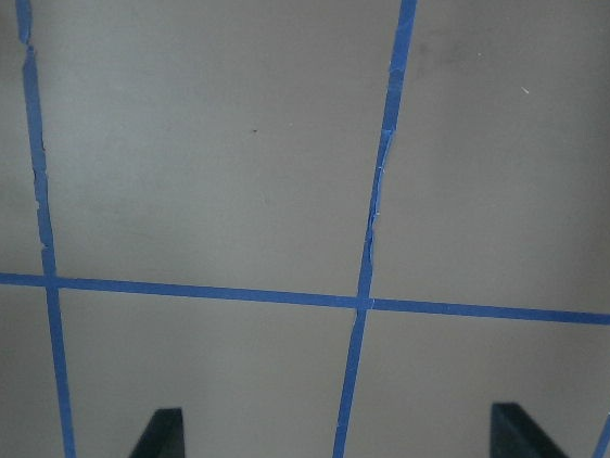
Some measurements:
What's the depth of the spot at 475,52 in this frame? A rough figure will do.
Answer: about 0.33 m
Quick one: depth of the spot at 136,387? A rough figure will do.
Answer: about 0.42 m
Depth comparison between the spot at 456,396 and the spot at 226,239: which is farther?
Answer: the spot at 456,396
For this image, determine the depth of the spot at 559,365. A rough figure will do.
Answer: about 0.42 m
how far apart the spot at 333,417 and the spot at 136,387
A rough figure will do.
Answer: about 0.17 m
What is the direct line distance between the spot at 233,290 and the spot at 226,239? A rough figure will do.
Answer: about 0.04 m
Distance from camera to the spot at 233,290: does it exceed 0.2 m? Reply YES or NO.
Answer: YES
